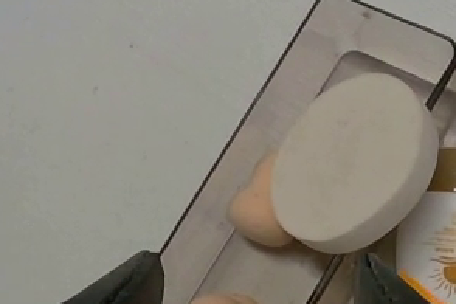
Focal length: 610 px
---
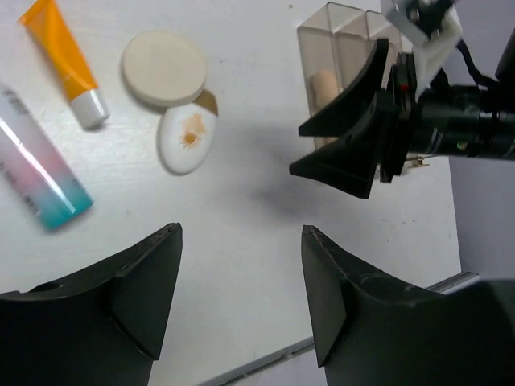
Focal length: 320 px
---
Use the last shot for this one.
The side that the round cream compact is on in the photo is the left.
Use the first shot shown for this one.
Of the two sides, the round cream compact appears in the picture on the right.
